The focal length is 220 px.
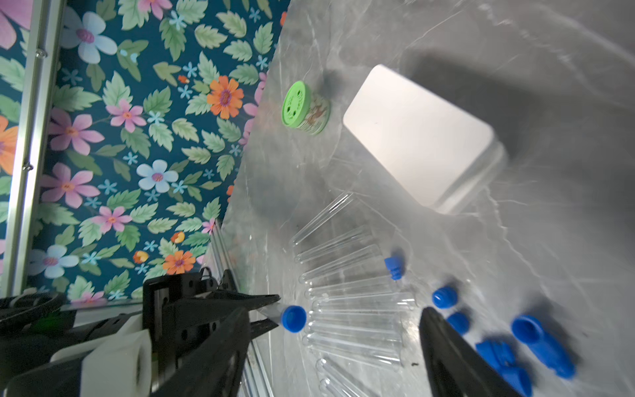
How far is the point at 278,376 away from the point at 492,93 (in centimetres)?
43.7

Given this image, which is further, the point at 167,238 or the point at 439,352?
the point at 167,238

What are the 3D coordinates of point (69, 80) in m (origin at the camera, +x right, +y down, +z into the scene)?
(-0.542, -0.221, 0.468)

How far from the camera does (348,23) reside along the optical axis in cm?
36.6

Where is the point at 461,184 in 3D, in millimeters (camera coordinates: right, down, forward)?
(97, -6, 162)

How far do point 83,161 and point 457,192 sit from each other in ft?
2.522

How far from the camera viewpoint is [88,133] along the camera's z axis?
51.3 centimetres

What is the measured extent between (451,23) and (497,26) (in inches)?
1.91

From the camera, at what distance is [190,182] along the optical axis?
66.0 cm

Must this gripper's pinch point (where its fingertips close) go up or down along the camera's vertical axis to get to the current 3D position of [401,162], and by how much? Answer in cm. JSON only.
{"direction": "up", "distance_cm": 7.5}

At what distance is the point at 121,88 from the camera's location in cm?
51.1

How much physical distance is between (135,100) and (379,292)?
0.665 m

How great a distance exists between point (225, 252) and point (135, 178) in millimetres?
297

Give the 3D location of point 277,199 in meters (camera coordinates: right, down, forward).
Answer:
(-0.099, 0.012, 0.443)

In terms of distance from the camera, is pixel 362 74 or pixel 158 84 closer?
pixel 362 74

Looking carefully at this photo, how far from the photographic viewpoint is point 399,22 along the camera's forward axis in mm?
285

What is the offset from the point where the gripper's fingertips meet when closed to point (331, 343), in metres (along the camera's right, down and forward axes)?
(0.004, 0.125, 0.184)

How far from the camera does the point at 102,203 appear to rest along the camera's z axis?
1.890 feet

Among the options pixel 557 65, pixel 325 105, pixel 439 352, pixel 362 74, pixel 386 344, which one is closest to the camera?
pixel 439 352

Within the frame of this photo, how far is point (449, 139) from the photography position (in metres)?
0.161

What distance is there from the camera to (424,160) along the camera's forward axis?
0.171 metres

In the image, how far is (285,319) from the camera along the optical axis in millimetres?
161

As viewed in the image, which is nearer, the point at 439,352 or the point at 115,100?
the point at 439,352

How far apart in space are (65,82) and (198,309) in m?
0.600

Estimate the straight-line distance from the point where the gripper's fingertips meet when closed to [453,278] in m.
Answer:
0.144

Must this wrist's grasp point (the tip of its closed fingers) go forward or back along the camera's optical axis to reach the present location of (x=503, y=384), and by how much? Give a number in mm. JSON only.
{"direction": "back", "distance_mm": 36}

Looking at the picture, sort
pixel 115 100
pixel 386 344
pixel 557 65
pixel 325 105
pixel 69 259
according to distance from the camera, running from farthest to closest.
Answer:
pixel 69 259 → pixel 115 100 → pixel 325 105 → pixel 386 344 → pixel 557 65
